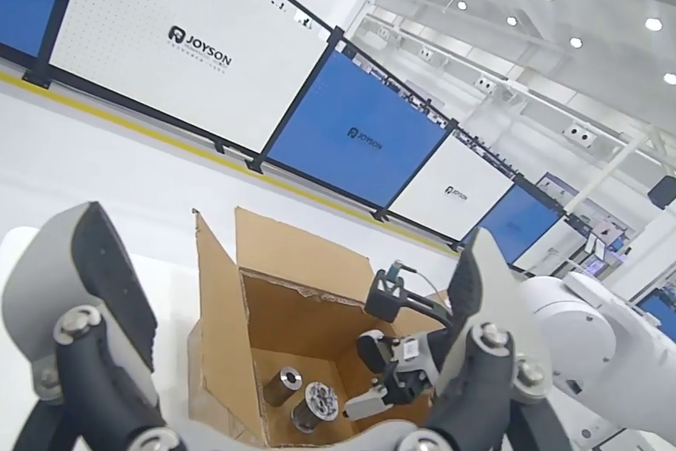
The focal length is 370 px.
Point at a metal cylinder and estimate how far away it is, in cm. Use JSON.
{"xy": [318, 406], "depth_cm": 52.6}
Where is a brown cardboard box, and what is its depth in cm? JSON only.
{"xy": [291, 301], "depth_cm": 56.3}
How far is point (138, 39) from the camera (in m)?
2.08
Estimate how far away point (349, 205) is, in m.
3.44
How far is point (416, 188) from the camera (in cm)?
358.0
